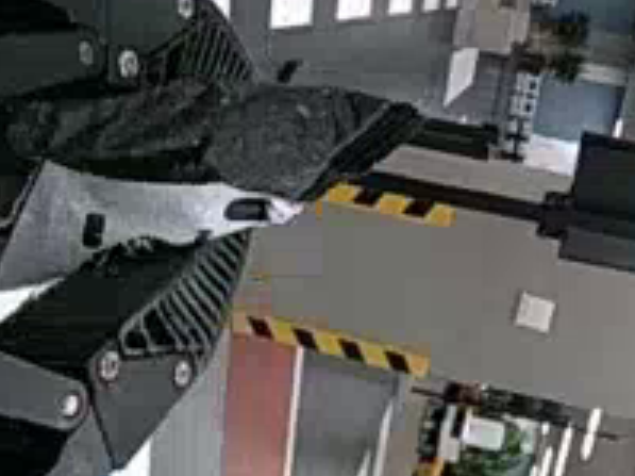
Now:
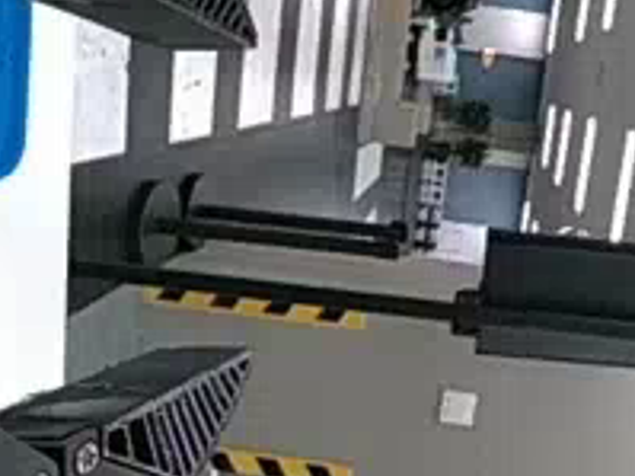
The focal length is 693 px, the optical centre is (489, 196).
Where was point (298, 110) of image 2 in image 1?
[396, 7]
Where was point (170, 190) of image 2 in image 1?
[270, 74]
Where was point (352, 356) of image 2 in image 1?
[436, 252]
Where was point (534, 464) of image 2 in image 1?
[605, 375]
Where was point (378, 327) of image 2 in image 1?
[463, 224]
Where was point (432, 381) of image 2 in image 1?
[510, 284]
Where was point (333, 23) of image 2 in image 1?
out of view
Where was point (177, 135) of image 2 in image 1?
[277, 22]
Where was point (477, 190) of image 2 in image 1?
[569, 105]
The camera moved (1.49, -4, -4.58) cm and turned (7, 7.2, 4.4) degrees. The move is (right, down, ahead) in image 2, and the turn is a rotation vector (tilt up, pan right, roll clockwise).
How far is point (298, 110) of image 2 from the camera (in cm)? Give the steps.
Same point in image 1: (396, 7)
Lens distortion: small
Corrected for the turn = (396, 7) rotated by (-7, -7.2, -4.4) degrees = (298, 103)
Disparity in y = 103 - 110 = -7 px, too small to triangulate
Estimated depth ≈ 408.8 cm
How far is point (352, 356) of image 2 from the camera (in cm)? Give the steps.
Same point in image 1: (436, 252)
Lens distortion: small
Corrected for the turn = (436, 252) rotated by (-7, -7.2, -4.4) degrees = (353, 348)
Disparity in y = 348 - 356 = -8 px, too small to triangulate
Estimated depth ≈ 240.8 cm
